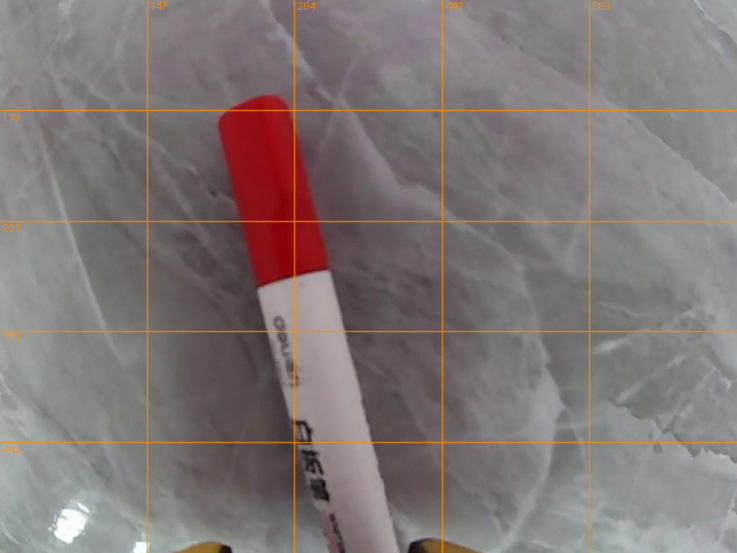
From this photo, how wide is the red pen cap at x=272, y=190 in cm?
1.6 centimetres
